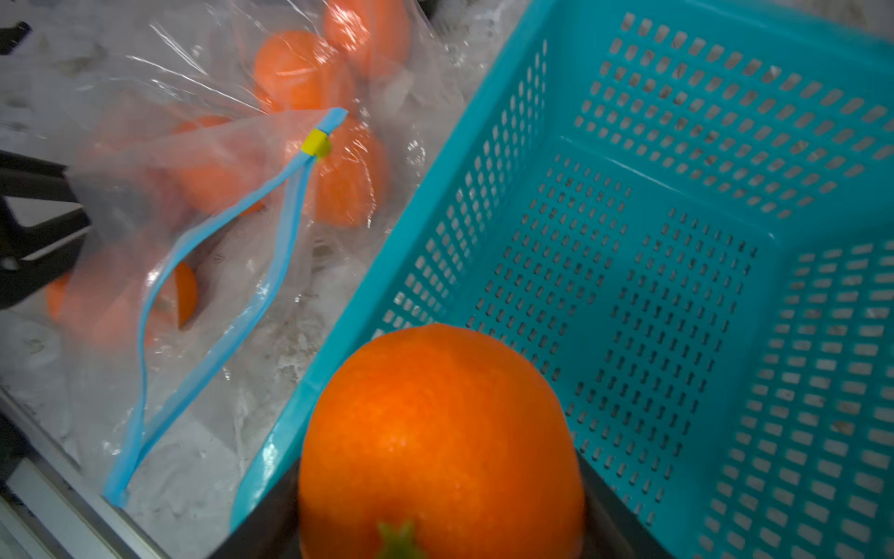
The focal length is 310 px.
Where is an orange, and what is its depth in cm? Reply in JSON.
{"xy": [439, 459], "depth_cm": 6.1}
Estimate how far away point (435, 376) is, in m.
0.069
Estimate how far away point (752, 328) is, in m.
0.229
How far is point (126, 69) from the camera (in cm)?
33.6
